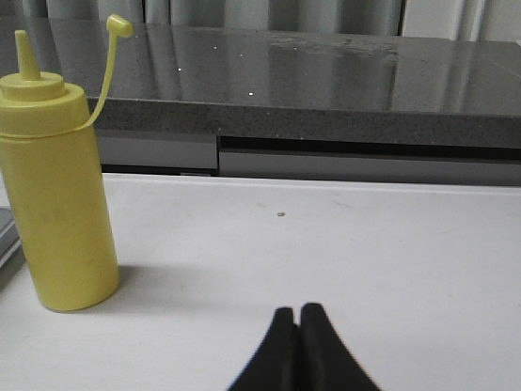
how far to the bottle seen at (49, 148) from the fingertips
(A) 160 mm (B) 102 mm (C) 66 mm (D) 249 mm
(D)
